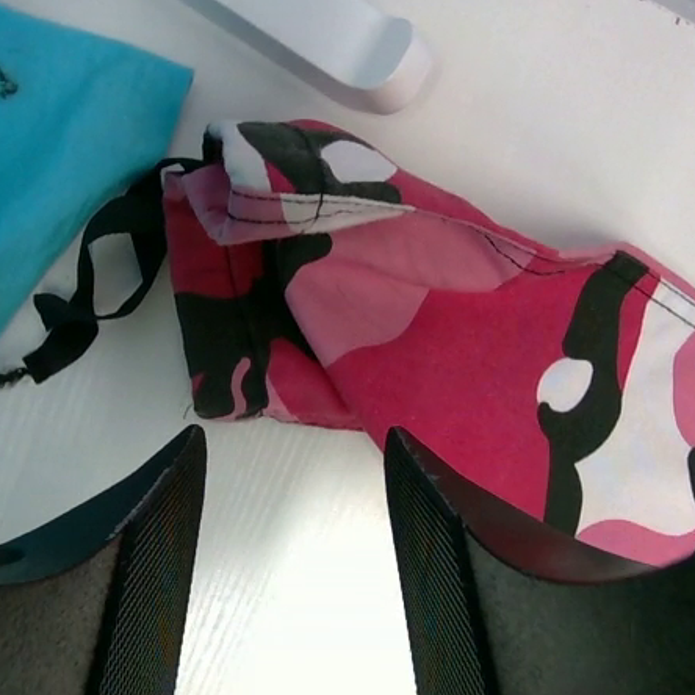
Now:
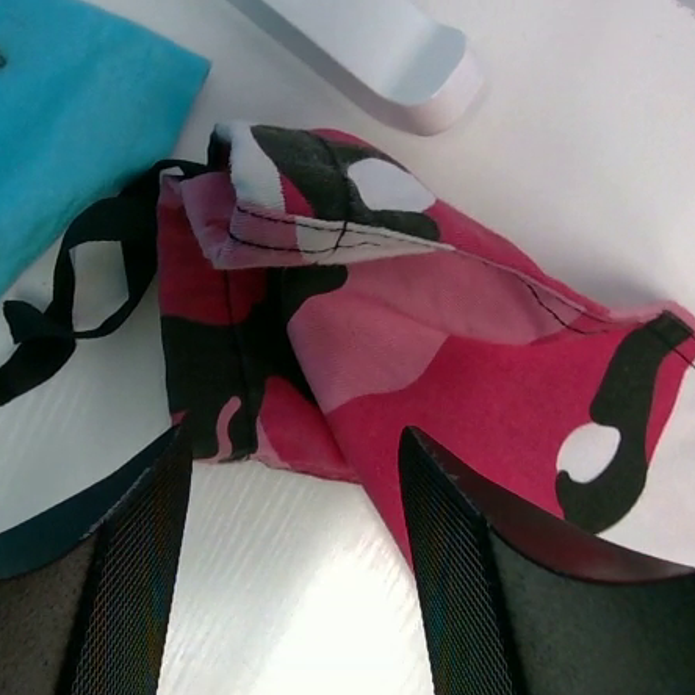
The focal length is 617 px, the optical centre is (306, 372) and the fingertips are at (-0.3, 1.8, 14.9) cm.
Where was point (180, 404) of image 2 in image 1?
[198, 368]
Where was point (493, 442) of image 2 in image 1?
[477, 381]
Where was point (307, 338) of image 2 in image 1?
[303, 302]
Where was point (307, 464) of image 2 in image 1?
[313, 415]
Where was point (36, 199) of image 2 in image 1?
[54, 204]
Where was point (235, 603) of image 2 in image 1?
[257, 551]
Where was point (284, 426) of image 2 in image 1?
[290, 381]
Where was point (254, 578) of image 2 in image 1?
[274, 524]
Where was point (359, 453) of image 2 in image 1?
[358, 399]
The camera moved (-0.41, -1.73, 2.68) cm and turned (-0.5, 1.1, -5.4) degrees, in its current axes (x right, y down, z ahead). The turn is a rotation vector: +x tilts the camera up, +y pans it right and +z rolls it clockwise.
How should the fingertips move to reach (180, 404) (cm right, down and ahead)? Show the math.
In image 1: (198, 368)
Lens distortion: small
Corrected for the turn = (198, 368) rotated by (0.5, -1.1, 5.4) degrees = (187, 352)
Shift in y = 352 - 404 = -52 px
Pixels from centre = 352 - 372 = -20 px
Depth = (focal length × move down - pixels from centre × move ahead) / shift = (617 × (-1.73) - (-20) × 2.68) / (-52) = (-1067.41 - (-53.6)) / (-52) = -1013.81 / (-52) = 19.5 cm
Right of the camera = (x - centre x) × depth / focal length = (180 - 306) × 19.5 / 617 = -4.0 cm
Down from the camera = (y - centre y) × depth / focal length = (404 - 372) × 19.5 / 617 = 1.0 cm
From the fingertips = (right, down, depth) - fingertips = (-4.0, 1.0, 19.5) - (-0.3, 1.8, 14.9) = (-3.7, -0.8, 4.6) cm
Between the fingers? no
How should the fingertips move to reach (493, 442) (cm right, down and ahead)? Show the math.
In image 1: (477, 381)
Lens distortion: small
Corrected for the turn = (477, 381) rotated by (0.5, -1.1, 5.4) degrees = (463, 391)
Shift in y = 391 - 442 = -51 px
Pixels from centre = 391 - 372 = 19 px
Depth = (focal length × move down - pixels from centre × move ahead) / shift = (617 × (-1.73) - 19 × 2.68) / (-51) = (-1067.41 - 50.92) / (-51) = -1118.33 / (-51) = 21.9 cm
Right of the camera = (x - centre x) × depth / focal length = (493 - 306) × 21.9 / 617 = 6.6 cm
Down from the camera = (y - centre y) × depth / focal length = (442 - 372) × 21.9 / 617 = 2.5 cm
From the fingertips = (right, down, depth) - fingertips = (6.6, 2.5, 21.9) - (-0.3, 1.8, 14.9) = (6.9, 0.7, 7.0) cm
Between the fingers? no
